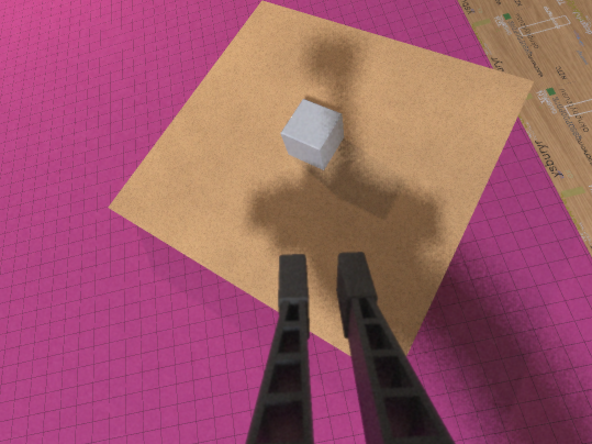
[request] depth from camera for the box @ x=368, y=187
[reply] Looks like 25.3 centimetres.
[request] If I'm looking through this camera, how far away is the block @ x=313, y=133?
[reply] Its depth is about 23.9 centimetres.
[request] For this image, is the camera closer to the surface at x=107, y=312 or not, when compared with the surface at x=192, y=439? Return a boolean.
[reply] false
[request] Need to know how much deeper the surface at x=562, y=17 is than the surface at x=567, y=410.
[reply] Close to 101.2 centimetres.
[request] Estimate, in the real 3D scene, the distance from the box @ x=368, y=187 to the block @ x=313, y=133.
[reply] Around 5.5 centimetres, point to point.
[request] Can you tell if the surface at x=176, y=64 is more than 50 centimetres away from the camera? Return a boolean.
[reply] false
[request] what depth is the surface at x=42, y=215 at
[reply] Looks like 34.0 centimetres.
